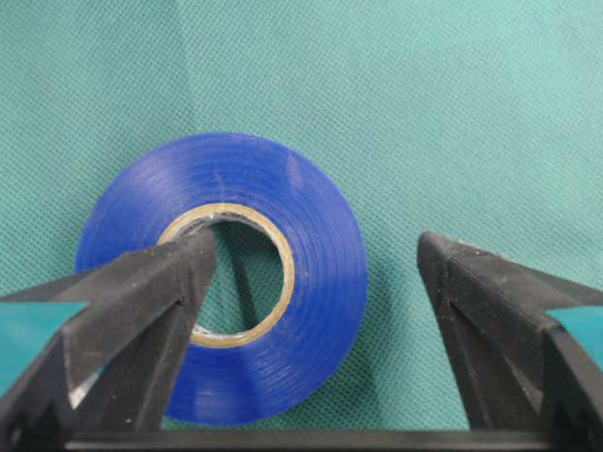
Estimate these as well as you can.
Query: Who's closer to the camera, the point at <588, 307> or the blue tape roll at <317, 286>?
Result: The point at <588, 307>
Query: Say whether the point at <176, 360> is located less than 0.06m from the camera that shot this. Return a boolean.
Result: False
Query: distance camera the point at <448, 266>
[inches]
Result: ~5.4in
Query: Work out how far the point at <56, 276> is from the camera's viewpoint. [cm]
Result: ~16.2cm
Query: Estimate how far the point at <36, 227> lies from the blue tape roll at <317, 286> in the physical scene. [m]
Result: ~0.078m
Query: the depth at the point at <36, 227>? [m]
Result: ~0.163m
